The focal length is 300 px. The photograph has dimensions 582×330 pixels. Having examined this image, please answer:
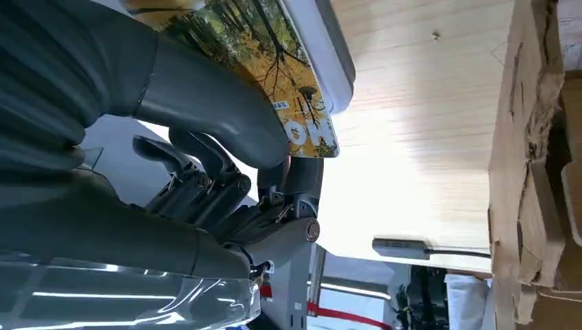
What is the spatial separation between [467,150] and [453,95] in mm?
58

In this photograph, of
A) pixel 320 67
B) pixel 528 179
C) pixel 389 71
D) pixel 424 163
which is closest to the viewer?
pixel 528 179

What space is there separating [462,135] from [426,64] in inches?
2.57

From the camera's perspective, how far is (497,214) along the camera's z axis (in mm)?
152

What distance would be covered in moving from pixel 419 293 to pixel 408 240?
1.776 meters

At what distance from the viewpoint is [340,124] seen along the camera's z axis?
0.646 ft

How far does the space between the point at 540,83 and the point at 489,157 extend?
13.6 cm

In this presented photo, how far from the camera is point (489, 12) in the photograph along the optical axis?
10.9 centimetres

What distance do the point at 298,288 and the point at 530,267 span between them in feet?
4.370

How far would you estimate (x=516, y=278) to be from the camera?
0.333ft

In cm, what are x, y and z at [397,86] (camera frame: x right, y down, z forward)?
(5.5, -4.2, 15.3)

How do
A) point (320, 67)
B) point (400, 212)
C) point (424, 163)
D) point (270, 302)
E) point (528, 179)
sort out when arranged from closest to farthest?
point (528, 179)
point (320, 67)
point (424, 163)
point (400, 212)
point (270, 302)

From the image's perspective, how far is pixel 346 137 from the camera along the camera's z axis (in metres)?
0.209

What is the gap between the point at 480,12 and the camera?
0.110 m

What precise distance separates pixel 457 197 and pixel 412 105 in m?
0.136

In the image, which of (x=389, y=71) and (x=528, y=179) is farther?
(x=389, y=71)

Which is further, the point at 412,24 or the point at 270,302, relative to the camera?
the point at 270,302

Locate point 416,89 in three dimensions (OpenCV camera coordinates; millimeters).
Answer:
(65, -40, 152)

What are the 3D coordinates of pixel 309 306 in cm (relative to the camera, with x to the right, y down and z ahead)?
(10.5, 79.8, 169.3)

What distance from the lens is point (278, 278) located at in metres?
1.330

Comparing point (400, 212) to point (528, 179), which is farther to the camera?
point (400, 212)

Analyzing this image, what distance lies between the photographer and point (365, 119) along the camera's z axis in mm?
185

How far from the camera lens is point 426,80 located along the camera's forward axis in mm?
146
